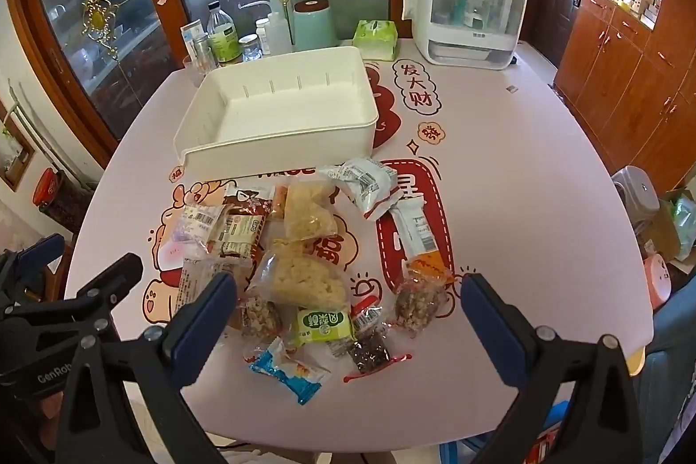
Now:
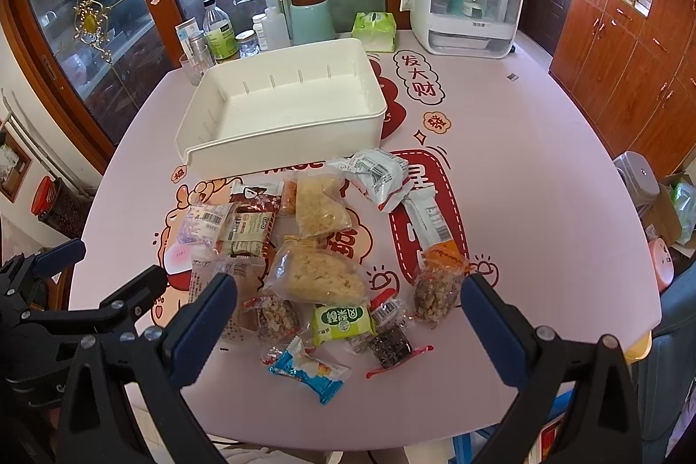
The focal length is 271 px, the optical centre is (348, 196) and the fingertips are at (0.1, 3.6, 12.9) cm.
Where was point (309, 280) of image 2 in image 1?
[292, 283]
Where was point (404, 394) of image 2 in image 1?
[384, 400]
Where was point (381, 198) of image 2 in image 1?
[367, 207]
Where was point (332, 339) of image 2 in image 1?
[313, 342]
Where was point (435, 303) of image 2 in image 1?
[415, 313]
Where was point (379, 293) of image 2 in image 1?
[362, 300]
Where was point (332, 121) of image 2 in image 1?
[327, 129]
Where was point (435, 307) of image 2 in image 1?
[415, 317]
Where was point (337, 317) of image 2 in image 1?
[318, 320]
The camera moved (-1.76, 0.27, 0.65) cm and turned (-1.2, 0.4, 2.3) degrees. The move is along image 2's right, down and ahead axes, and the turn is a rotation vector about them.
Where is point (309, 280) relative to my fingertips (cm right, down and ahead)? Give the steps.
Same point in image 1: (292, 283)
Lens distortion: too large to triangulate
Depth ≈ 26.9 cm
Right of the camera ≈ -4.1 cm
Down from the camera ≈ 8.7 cm
Offset = (right, down, depth) - fingertips = (-4.1, 8.7, 26.9) - (0.1, 3.6, 12.9) = (-4.2, 5.1, 14.0) cm
Between the fingers? no
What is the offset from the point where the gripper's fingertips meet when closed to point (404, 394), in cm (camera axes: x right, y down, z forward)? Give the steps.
Same point in image 1: (384, 400)
Lens distortion: too large to triangulate
Depth ≈ 23.4 cm
Right of the camera ≈ 6.1 cm
Down from the camera ≈ 21.6 cm
Offset = (right, down, depth) - fingertips = (6.1, 21.6, 23.4) - (0.1, 3.6, 12.9) = (6.0, 18.0, 10.5) cm
Between the fingers? no
